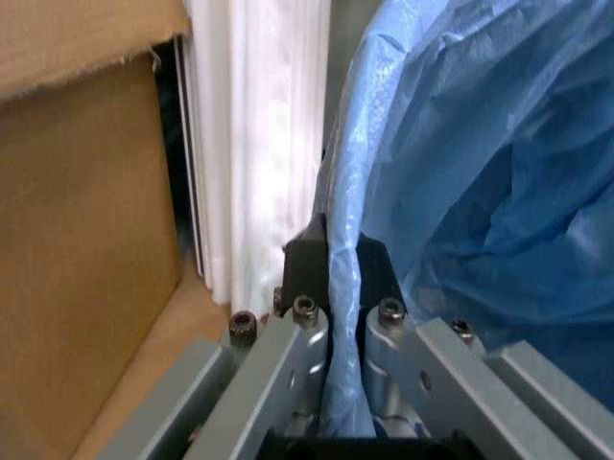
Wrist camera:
camera distance point (259, 143) minus point (312, 296): 390 millimetres
point (521, 278) farther than point (552, 20) by: 83 millimetres
point (355, 318) distance from lens: 95 millimetres
distance from point (277, 105) to point (552, 20): 378 millimetres
Euclidean point (521, 278)–point (312, 296): 204 millimetres
lens-to-point (359, 311) distance: 98 millimetres
distance from camera to point (277, 105): 483 millimetres
